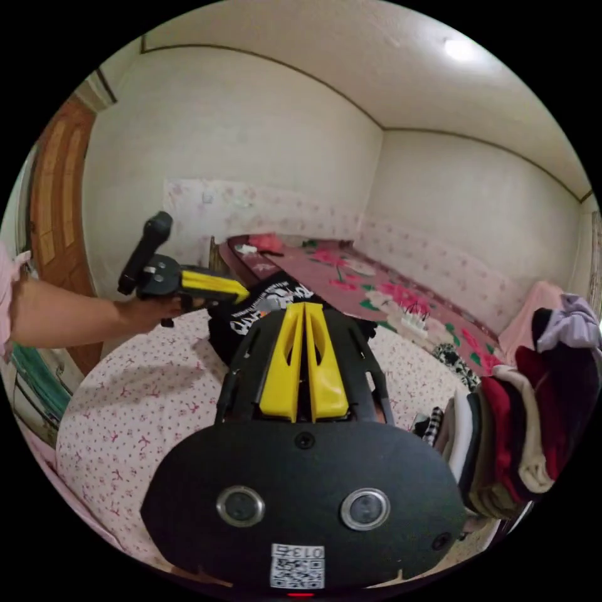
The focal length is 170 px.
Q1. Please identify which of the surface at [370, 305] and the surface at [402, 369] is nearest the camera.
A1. The surface at [402, 369]

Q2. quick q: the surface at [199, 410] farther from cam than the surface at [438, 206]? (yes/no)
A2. No

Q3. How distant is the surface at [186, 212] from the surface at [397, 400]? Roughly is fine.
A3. 199 cm

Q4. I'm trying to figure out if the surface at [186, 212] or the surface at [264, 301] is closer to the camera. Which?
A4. The surface at [264, 301]

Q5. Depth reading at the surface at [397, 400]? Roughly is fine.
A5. 48 cm

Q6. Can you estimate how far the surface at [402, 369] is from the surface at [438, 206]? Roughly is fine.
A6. 250 cm

